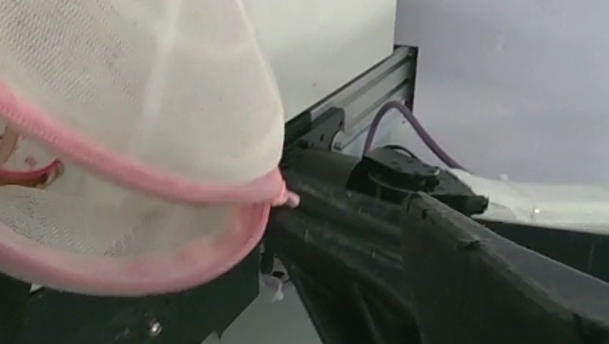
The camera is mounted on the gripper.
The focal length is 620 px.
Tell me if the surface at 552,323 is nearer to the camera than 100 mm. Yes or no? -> Yes.
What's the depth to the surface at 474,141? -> The depth is 76.3 cm.
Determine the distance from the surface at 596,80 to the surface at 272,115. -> Looks like 58.5 cm.
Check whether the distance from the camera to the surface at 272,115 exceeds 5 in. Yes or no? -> Yes.
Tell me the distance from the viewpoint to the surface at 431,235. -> Roughly 12.8 cm from the viewpoint.
